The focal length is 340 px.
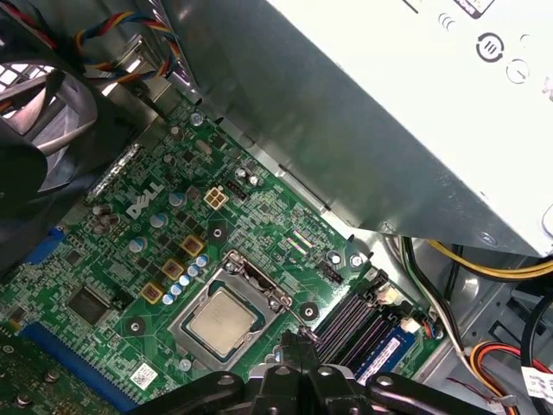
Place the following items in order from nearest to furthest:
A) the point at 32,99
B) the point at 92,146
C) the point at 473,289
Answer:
the point at 32,99, the point at 92,146, the point at 473,289

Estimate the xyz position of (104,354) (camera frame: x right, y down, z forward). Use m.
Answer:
(-0.105, 0.086, 0.205)

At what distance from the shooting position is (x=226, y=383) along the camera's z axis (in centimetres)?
9.9

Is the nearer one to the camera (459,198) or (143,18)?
(459,198)

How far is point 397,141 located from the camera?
0.265 ft

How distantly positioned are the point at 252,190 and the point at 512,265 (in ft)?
0.614

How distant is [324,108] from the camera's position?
0.096m

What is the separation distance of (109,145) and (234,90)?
6.0cm

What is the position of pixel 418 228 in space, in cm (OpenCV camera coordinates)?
(5.1, 0.6, 12.4)

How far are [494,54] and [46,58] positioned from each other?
107 millimetres

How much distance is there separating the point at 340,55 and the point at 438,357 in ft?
0.731

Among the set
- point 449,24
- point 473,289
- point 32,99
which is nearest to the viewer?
point 449,24

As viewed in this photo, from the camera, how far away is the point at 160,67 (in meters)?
0.161

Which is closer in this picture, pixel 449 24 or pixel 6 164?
pixel 449 24

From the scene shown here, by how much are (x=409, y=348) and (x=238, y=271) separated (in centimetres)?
11.8

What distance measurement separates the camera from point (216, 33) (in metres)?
0.109

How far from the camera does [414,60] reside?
0.073 m

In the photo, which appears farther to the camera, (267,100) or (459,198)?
(267,100)

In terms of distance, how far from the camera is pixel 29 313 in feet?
0.661

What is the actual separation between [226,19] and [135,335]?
7.31 inches

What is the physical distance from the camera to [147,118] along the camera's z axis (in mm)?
178

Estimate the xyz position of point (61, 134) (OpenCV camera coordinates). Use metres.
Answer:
(-0.092, -0.033, 0.144)

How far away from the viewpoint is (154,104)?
0.182m
